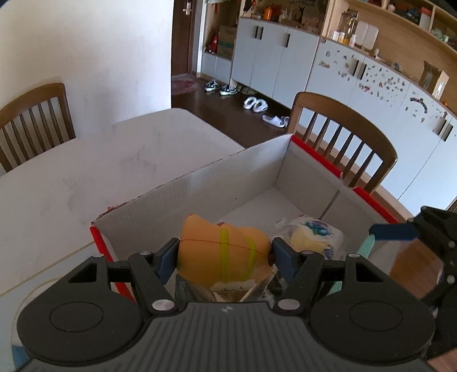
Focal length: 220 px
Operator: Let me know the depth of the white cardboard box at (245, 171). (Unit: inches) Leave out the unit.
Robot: 10.9
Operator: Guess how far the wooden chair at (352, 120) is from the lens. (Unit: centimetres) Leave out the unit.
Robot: 65.6
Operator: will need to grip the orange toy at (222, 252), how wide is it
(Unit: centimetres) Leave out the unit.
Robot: 3.7
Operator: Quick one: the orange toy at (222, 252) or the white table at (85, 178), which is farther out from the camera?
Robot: white table
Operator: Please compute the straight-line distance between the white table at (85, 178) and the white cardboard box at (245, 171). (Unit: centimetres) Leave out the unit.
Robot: 28.8
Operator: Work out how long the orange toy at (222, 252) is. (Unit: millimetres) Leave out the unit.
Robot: 60
